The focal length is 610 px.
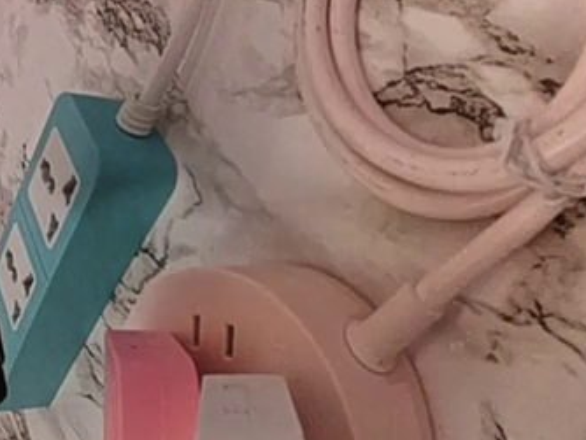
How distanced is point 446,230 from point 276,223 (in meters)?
0.054

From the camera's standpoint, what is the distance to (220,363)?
13.8cm

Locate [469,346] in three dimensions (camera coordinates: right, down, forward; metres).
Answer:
(0.040, 0.028, 0.131)

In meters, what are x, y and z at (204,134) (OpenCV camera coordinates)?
(-0.029, -0.029, 0.198)

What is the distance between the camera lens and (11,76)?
1.066ft

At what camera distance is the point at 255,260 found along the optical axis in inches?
7.03

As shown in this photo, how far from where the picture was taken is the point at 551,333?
0.118m

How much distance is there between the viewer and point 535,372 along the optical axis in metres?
0.120

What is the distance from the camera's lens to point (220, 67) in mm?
193

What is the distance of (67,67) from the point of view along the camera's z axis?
271 mm

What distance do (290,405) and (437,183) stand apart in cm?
5.9

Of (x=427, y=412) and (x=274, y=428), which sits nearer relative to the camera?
(x=274, y=428)

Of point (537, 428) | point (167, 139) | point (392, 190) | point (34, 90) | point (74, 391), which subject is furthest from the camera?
point (34, 90)

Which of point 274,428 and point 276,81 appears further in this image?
point 276,81

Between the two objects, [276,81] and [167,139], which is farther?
[167,139]

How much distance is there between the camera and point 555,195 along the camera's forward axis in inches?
4.36

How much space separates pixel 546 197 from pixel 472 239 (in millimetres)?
24

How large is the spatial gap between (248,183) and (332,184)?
0.032 metres

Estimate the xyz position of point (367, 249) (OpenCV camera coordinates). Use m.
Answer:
(0.019, 0.007, 0.151)

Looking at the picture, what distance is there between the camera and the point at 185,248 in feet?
0.660

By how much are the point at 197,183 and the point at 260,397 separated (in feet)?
0.360

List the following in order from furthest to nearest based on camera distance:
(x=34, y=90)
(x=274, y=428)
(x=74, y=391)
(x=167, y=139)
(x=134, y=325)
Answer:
(x=34, y=90) → (x=74, y=391) → (x=167, y=139) → (x=134, y=325) → (x=274, y=428)

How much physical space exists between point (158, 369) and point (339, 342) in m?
0.038
